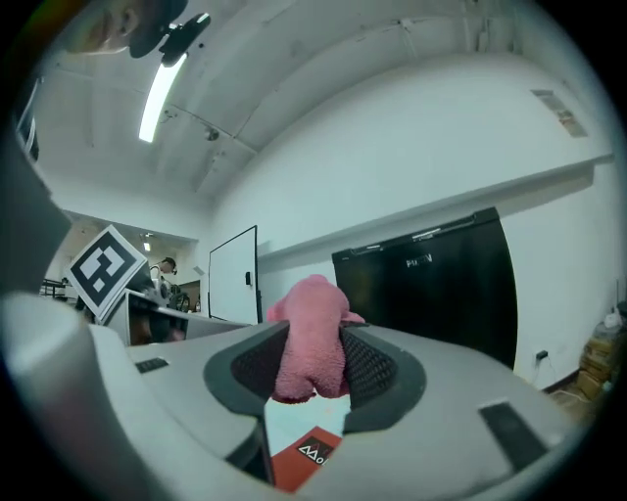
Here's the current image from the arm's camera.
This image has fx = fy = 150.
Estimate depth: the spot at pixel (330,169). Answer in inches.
41.7 inches from the camera.

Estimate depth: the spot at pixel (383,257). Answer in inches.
11.9 inches from the camera.

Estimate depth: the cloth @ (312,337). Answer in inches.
3.6 inches from the camera.

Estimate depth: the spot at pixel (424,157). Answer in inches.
26.8 inches from the camera.

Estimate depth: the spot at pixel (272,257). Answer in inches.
57.2 inches from the camera.

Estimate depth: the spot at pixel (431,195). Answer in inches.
25.7 inches from the camera.

